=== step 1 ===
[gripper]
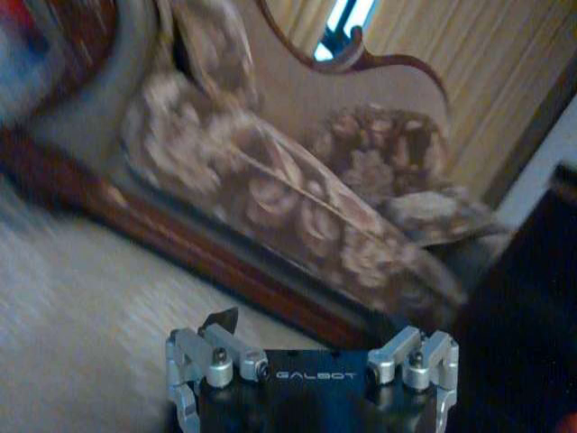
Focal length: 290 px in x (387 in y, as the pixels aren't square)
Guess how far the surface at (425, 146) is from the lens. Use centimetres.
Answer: 165cm
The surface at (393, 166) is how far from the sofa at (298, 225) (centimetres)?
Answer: 91cm
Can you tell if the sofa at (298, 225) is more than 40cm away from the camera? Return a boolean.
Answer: True
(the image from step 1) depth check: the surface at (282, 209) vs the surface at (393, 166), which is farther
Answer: The surface at (393, 166)
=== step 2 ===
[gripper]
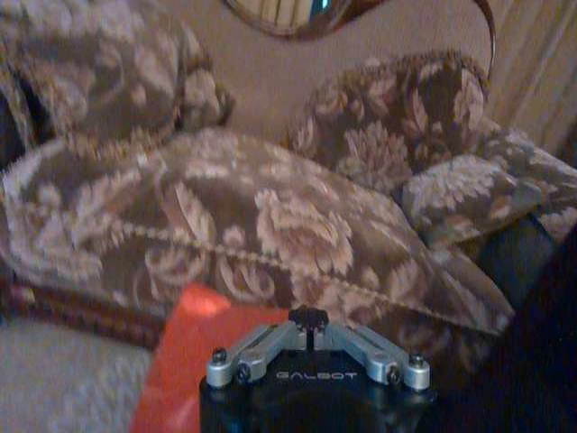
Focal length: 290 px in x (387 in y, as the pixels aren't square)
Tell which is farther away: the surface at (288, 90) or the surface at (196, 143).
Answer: The surface at (288, 90)
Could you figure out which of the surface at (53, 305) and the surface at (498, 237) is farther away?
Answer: The surface at (498, 237)
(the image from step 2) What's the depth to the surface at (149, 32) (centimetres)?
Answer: 87cm
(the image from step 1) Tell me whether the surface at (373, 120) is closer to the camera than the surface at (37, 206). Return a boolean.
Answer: False
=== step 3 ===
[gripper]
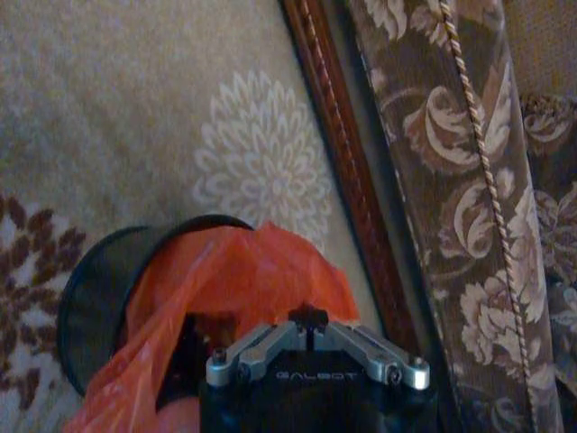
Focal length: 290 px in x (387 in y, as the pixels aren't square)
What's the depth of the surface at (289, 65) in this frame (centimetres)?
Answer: 79cm
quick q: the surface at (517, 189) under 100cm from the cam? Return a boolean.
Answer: True
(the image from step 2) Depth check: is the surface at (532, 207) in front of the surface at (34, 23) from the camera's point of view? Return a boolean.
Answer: False
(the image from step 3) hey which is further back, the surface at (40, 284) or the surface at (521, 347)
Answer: The surface at (521, 347)
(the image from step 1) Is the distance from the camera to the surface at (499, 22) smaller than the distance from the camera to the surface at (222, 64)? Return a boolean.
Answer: False
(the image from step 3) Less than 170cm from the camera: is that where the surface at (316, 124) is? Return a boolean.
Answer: True
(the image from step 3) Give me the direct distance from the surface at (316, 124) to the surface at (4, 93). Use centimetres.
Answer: 65cm
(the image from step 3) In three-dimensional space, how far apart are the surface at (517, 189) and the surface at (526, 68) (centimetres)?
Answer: 75cm
